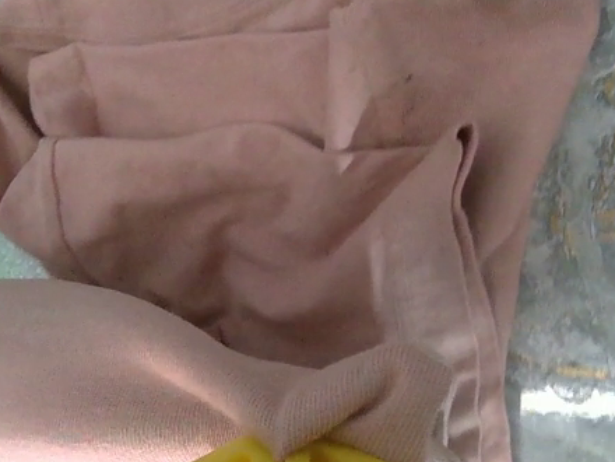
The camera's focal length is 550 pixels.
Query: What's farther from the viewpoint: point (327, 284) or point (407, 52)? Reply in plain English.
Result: My answer is point (327, 284).
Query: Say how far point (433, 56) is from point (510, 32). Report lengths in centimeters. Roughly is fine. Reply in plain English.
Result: Somewhere around 2 centimetres.
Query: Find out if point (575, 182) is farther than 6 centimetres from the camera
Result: Yep.
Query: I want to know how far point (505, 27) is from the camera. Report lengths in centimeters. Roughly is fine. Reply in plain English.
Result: I'd estimate 15 centimetres.
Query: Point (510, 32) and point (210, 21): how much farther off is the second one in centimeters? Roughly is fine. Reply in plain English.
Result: 5 centimetres more distance.
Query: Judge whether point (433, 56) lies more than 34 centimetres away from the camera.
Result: Nope.
